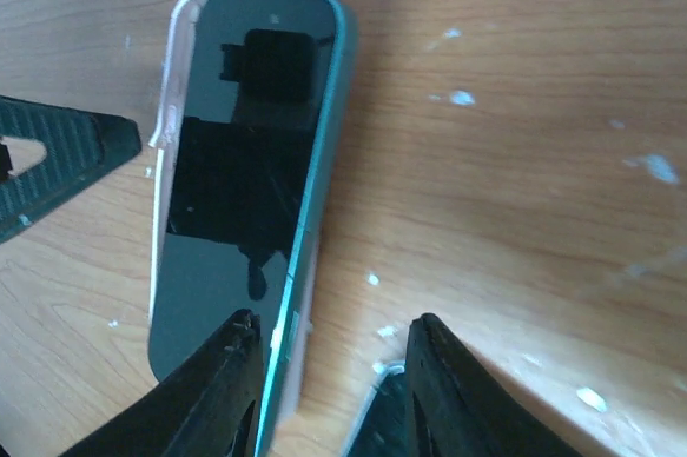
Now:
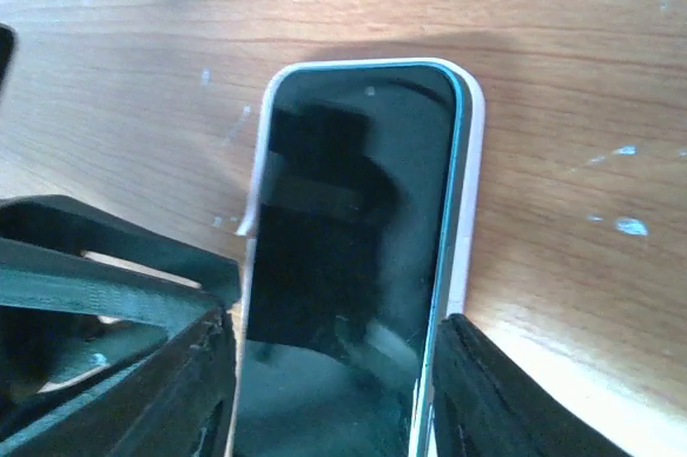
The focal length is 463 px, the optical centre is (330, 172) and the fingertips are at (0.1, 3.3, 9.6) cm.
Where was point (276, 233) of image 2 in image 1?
[192, 149]
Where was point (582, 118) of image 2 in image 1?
[417, 12]
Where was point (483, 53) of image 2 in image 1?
out of view
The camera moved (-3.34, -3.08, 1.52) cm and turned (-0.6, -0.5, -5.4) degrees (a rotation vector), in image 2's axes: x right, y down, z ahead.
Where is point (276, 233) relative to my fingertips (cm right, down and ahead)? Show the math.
In image 1: (192, 149)
Lens distortion: small
Corrected for the turn = (192, 149) rotated by (0.6, 0.5, 5.4) degrees = (199, 132)
Parallax in y = 132 - 233 = -101 px
Pixels from centre = 132 - 172 = -40 px
Depth = (focal length · move down - pixels from centre · move ahead) / parallax = (463 · (-3.08) - (-40) · 1.52) / (-101) = (-1426.04 - (-60.8)) / (-101) = -1365.24 / (-101) = 13.5 cm
Right of the camera = (x - centre x) · depth / focal length = (276 - 330) · 13.5 / 463 = -1.6 cm
Down from the camera = (y - centre y) · depth / focal length = (233 - 172) · 13.5 / 463 = 1.8 cm
From the fingertips = (right, down, depth) - fingertips = (-1.6, 1.8, 13.5) - (0.1, 3.3, 9.6) = (-1.7, -1.5, 3.9) cm
Between the fingers? no
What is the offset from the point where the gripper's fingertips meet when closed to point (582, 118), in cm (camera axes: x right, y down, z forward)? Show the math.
In image 1: (417, 12)
Lens distortion: small
Corrected for the turn = (417, 12) rotated by (0.6, 0.5, 5.4) degrees = (436, 15)
Parallax in x = 436 - 582 = -146 px
Pixels from centre = 436 - 330 = 106 px
Depth = (focal length · move right - pixels from centre · move ahead) / parallax = (463 · (-3.34) - 106 · 1.52) / (-146) = (-1546.42 - 161.12) / (-146) = -1707.54 / (-146) = 11.7 cm
Right of the camera = (x - centre x) · depth / focal length = (582 - 330) · 11.7 / 463 = 6.4 cm
Down from the camera = (y - centre y) · depth / focal length = (118 - 172) · 11.7 / 463 = -1.4 cm
From the fingertips = (right, down, depth) - fingertips = (6.4, -1.4, 11.7) - (0.1, 3.3, 9.6) = (6.3, -4.7, 2.1) cm
Between the fingers? no
